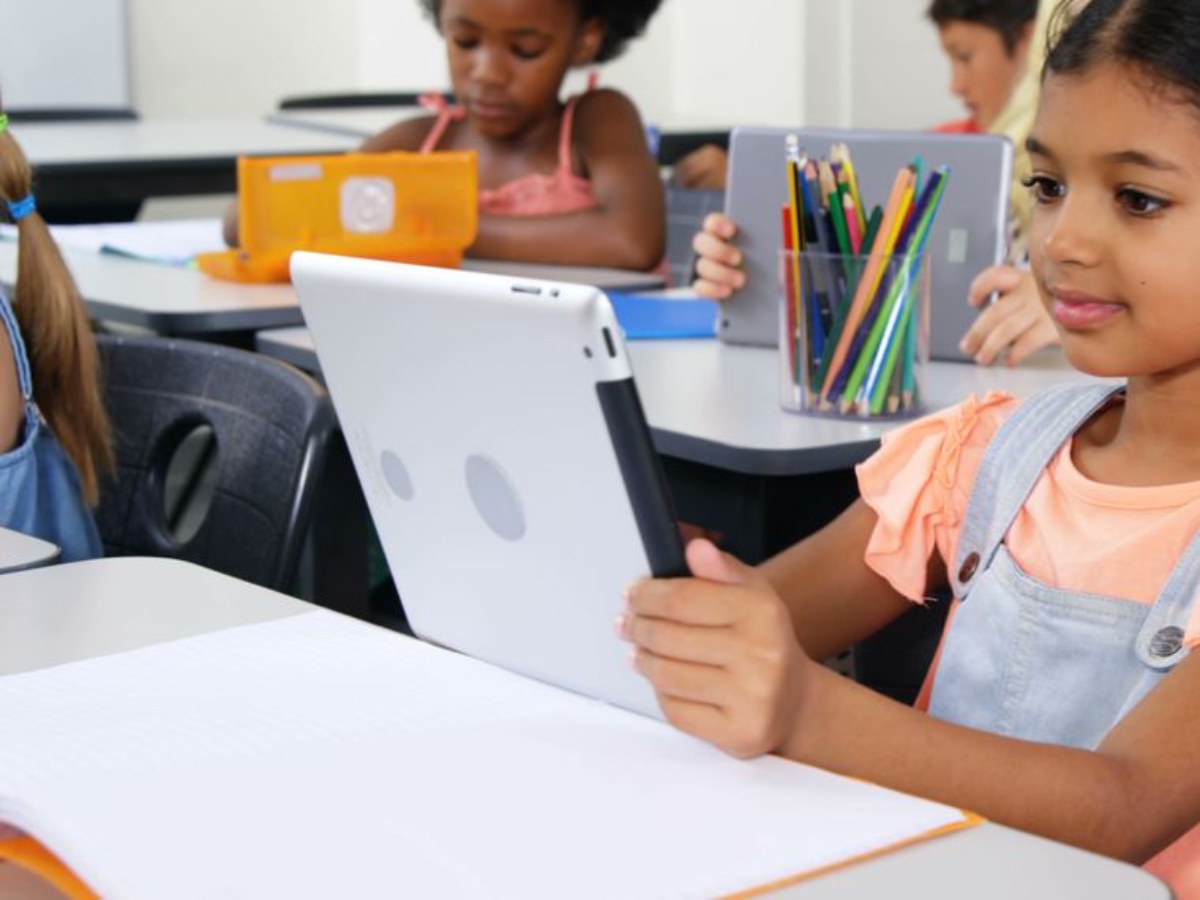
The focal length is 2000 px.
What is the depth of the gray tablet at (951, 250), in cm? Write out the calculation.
Opposite edges: (723, 210), (1009, 210)
Real size: about 28.8 cm
Apparent size = 1009 - 723 = 286 px
Distance = focal length * real size / apparent size = 2000 * 28.8 / 286 = 201.4 cm
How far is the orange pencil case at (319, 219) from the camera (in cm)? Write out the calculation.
Opposite edges: (200, 254), (472, 243)
Real size: about 33.2 cm
Apparent size = sqrt((472 - 200)^2 + (254 - 243)^2) = 272 px
Distance = focal length * real size / apparent size = 2000 * 33.2 / 272 = 244.1 cm
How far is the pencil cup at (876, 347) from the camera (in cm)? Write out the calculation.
Opposite edges: (852, 257), (852, 420)
Real size: about 14.4 cm
Apparent size = 420 - 257 = 163 px
Distance = focal length * real size / apparent size = 2000 * 14.4 / 163 = 176.7 cm
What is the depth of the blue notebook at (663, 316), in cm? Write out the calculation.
Opposite edges: (615, 316), (718, 316)
Real size: about 11.6 cm
Apparent size = 718 - 615 = 103 px
Distance = focal length * real size / apparent size = 2000 * 11.6 / 103 = 225.2 cm
